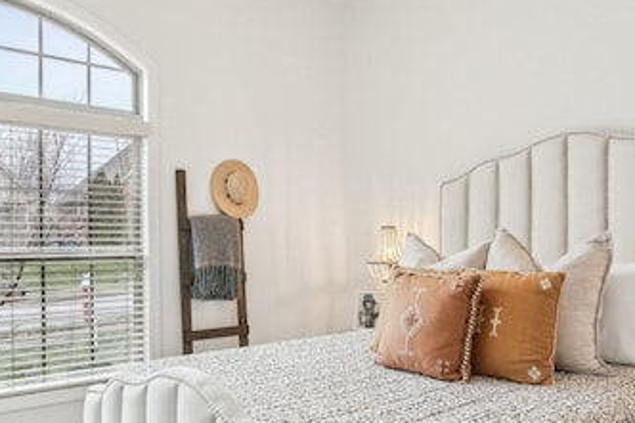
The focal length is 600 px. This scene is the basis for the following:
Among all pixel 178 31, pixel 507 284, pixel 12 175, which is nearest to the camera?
pixel 507 284

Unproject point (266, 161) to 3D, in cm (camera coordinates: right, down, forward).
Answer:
(-35, -34, 409)

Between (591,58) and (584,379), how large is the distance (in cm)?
180

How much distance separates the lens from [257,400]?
5.67ft

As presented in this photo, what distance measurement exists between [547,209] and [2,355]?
289 cm

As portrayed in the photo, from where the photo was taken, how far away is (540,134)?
328 cm

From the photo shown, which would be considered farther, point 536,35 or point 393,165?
point 393,165

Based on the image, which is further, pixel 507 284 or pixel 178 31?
pixel 178 31

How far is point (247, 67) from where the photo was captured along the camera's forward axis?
402cm

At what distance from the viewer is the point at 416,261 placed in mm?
2780

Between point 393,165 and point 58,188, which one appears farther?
point 393,165

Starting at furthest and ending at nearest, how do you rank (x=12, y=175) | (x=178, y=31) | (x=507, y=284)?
(x=178, y=31) > (x=12, y=175) > (x=507, y=284)

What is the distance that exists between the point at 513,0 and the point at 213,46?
1836 millimetres

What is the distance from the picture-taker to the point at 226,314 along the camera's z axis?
382 cm

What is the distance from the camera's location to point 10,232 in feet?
10.1

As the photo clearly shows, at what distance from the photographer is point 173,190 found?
3.62 metres

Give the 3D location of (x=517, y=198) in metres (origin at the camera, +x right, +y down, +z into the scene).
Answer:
(1.07, -0.07, 3.22)

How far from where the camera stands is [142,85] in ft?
11.8

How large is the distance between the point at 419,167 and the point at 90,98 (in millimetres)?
2074

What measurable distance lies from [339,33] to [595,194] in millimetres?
2426

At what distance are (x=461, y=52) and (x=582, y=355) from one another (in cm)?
221

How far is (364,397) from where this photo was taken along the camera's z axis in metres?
1.77

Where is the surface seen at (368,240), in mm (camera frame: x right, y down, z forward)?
(365, 212, 4322)
